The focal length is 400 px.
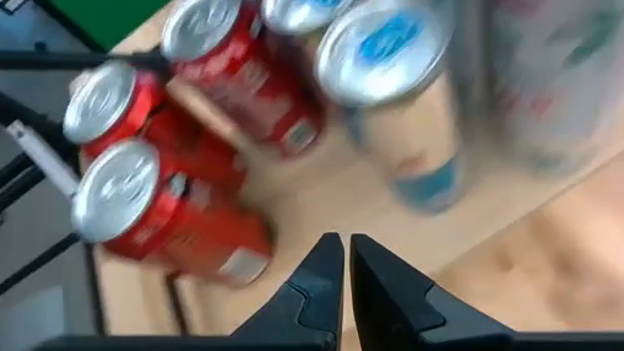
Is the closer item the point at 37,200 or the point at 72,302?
the point at 72,302

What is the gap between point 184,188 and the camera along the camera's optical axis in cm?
20.4

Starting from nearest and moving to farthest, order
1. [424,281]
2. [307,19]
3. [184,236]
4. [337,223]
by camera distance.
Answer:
[424,281] < [307,19] < [184,236] < [337,223]

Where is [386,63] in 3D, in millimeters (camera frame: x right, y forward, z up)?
(29, 154, 43)

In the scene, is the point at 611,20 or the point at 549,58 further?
the point at 549,58

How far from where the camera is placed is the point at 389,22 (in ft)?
0.53

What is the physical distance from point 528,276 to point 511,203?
0.15 m

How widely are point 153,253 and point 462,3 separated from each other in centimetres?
19.1

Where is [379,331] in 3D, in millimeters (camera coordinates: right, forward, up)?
(13, 75, -30)

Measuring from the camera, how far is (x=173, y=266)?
223mm

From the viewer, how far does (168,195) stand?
0.20m

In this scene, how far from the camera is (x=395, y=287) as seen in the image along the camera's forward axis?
0.237ft

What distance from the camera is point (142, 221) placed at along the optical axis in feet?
0.63

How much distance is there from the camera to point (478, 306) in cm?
35.5

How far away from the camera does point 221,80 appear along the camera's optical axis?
22.8cm

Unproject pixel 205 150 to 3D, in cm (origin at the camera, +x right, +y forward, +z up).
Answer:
(-7.3, 27.3, 1.7)

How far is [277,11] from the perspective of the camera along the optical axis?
0.626 ft

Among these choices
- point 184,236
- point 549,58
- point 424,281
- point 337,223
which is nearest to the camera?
point 424,281

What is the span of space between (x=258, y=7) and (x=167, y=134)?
92 mm

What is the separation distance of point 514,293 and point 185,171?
0.30 m

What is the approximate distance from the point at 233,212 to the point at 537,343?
222mm

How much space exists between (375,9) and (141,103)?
5.65 inches

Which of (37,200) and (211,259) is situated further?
(37,200)
